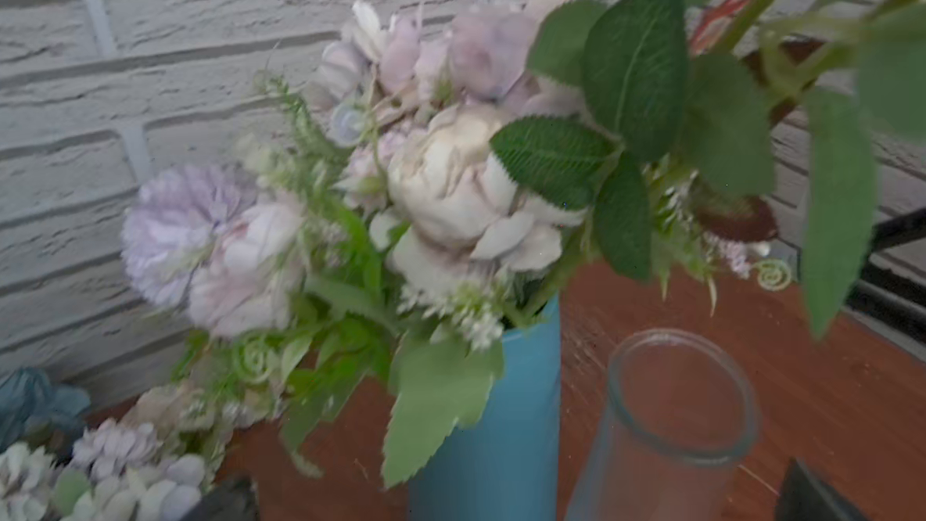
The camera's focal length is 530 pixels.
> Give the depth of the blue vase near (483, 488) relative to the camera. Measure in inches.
Somewhere near 10.9 inches.
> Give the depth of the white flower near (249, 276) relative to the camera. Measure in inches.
Somewhere near 6.6 inches.
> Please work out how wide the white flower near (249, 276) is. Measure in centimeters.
roughly 3.4 centimeters
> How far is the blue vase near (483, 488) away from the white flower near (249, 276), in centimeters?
They're about 17.6 centimeters apart.
